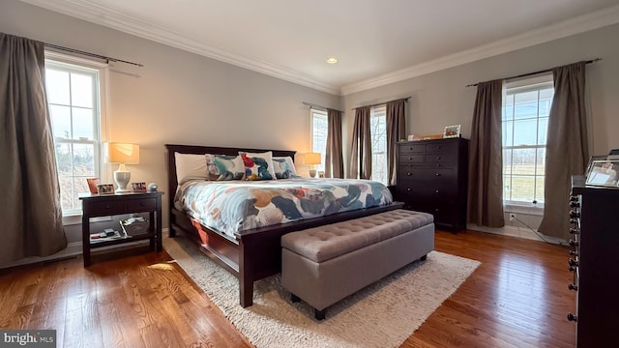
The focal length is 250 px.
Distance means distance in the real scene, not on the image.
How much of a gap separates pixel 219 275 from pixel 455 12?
364cm

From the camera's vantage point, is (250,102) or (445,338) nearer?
(445,338)

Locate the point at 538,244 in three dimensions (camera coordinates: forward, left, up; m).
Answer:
(3.13, -2.83, -0.87)

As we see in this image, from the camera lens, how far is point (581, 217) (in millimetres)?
1024

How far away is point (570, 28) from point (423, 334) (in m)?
3.97

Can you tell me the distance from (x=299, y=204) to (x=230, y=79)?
9.08 feet

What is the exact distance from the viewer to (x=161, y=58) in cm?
329

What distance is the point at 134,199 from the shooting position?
2.69 meters

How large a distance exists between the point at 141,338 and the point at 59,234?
1891mm

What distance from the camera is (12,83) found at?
2270 mm

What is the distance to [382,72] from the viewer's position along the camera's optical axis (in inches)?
182

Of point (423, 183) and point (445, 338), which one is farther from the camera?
point (423, 183)

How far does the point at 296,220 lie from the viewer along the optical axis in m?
2.06

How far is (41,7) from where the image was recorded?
2.53 metres

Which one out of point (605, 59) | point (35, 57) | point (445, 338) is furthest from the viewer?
point (605, 59)

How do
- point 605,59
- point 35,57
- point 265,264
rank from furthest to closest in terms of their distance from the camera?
point 605,59
point 35,57
point 265,264

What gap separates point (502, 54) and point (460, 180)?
6.06 ft

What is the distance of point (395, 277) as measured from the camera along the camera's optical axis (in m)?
2.22

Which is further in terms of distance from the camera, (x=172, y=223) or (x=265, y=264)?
(x=172, y=223)

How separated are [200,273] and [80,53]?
2.66 metres

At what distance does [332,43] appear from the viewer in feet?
11.6

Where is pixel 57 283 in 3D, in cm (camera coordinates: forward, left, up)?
(209, 208, -90)

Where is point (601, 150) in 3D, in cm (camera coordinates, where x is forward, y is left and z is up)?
(290, -334, 27)
